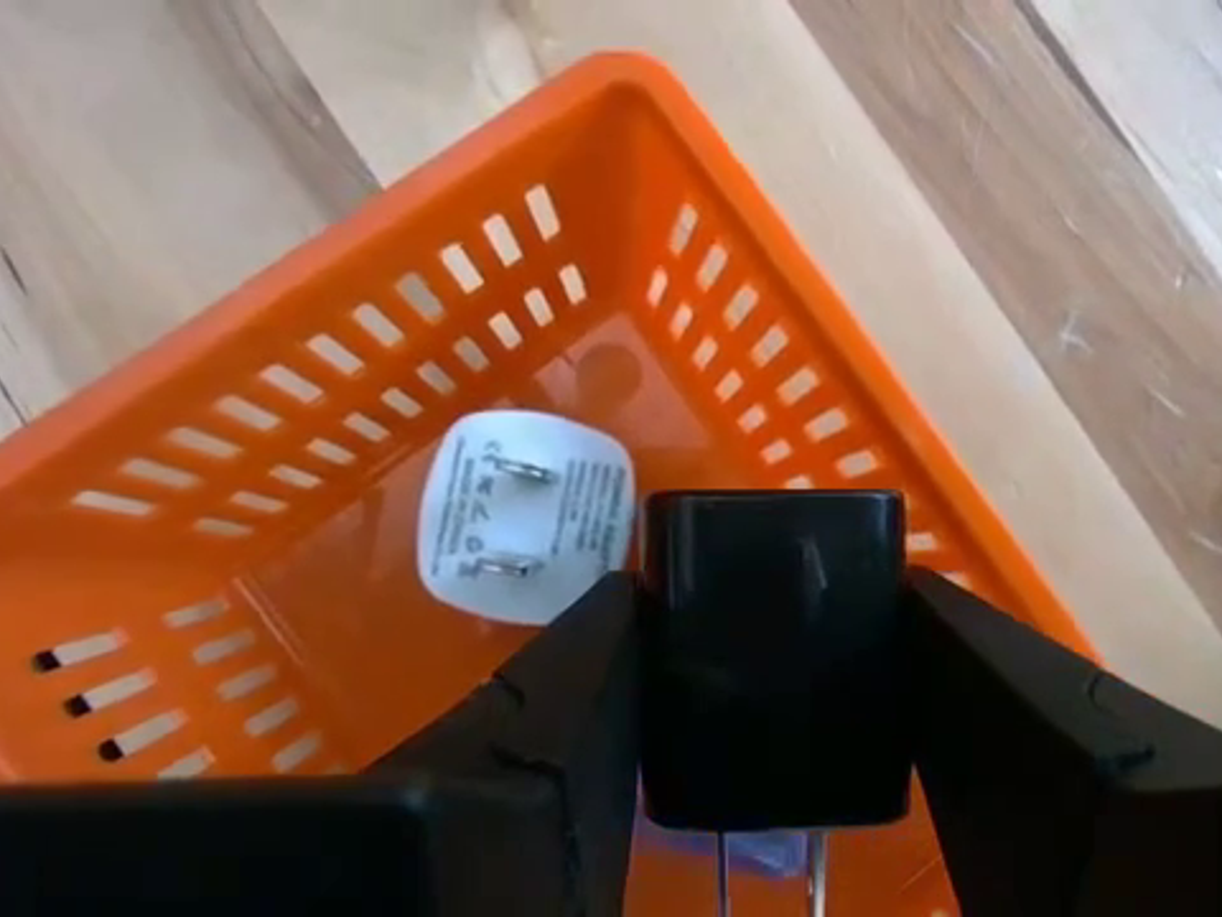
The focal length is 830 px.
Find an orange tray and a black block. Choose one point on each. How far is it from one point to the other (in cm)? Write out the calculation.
Orange tray: at (255, 548), depth ≈ 14.7 cm
Black block: at (777, 612), depth ≈ 9.5 cm
Gap in the image plane ≈ 8.9 cm
Depth gap = 14.7 − 9.5 = 5.2 cm
Straight-line distance = √(gap in the image plane² + depth gap²) = √(8.9² + 5.2²) = 10.3 cm
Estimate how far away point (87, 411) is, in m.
0.096
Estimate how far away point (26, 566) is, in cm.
10.7
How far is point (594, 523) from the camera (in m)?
0.121
